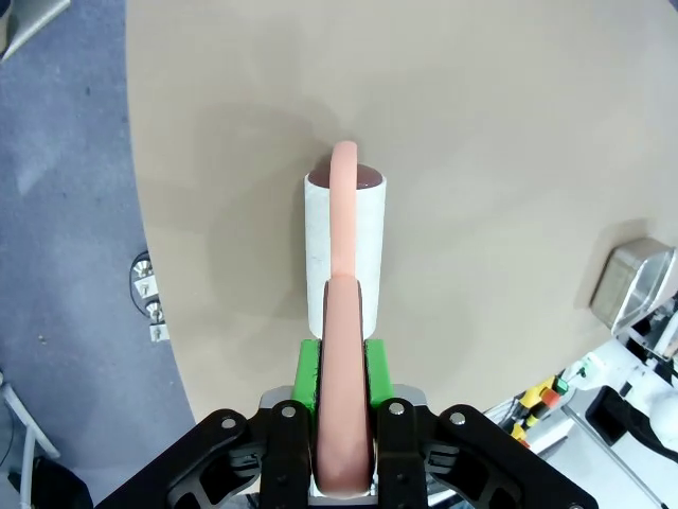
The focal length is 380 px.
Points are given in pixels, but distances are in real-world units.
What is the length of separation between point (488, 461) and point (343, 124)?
0.625 feet

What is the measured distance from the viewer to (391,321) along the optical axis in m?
0.314

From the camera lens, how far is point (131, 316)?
3.695 feet

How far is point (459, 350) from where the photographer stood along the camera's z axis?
37.8cm

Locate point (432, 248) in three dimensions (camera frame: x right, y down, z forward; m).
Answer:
(0.074, -0.009, 0.293)

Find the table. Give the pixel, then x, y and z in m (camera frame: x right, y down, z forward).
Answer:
(498, 127), at (0.121, -0.100, 0.262)

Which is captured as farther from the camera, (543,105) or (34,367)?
(34,367)

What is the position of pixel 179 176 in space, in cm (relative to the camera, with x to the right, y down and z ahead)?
(-8.7, -4.6, 19.6)

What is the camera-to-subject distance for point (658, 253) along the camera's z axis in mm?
413

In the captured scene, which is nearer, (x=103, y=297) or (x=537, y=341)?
(x=537, y=341)

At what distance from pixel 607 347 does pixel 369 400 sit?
41.52 inches

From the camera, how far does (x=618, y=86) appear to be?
0.297 m

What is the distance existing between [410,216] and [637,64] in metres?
0.342

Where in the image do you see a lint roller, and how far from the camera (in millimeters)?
[346,256], 176 millimeters

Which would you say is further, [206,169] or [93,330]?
[93,330]

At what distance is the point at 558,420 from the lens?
1111 mm

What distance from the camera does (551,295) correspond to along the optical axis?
1.345ft

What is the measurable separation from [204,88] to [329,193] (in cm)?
8.9

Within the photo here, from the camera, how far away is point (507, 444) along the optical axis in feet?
0.290
